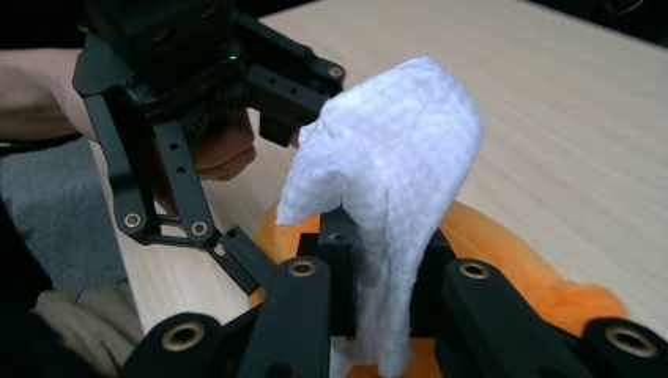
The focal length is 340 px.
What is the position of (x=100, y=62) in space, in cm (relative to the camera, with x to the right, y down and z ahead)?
(-8.8, -4.8, 12.8)

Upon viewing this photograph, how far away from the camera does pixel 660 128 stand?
31.1 cm

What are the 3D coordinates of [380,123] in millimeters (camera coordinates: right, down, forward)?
(11, -16, 82)

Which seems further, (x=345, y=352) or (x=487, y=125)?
(x=487, y=125)

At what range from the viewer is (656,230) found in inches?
9.53

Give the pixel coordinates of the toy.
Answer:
(506, 254)

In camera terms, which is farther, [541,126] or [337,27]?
[337,27]

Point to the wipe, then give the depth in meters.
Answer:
(386, 180), 0.081 meters

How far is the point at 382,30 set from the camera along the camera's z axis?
45.6 centimetres

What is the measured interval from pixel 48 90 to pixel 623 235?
373 millimetres

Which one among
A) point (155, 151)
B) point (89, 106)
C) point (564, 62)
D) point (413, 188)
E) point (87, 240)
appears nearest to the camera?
point (413, 188)

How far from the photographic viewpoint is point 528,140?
30.7 centimetres

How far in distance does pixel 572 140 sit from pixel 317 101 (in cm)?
27.1

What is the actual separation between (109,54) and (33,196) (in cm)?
136.9

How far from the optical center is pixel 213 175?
19.2cm

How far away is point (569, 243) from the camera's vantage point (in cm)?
23.9

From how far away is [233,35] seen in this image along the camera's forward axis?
141mm

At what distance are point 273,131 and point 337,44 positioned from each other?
29.6cm

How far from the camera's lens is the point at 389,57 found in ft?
1.342
